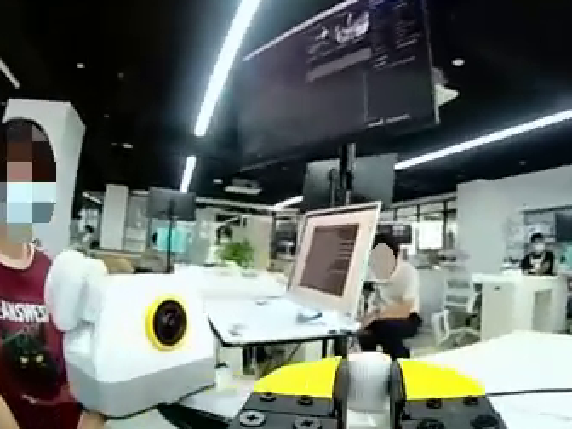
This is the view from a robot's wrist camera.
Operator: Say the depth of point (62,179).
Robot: 392.0 cm
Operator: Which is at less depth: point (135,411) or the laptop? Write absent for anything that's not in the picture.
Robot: point (135,411)
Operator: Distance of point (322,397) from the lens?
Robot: 8.2 cm
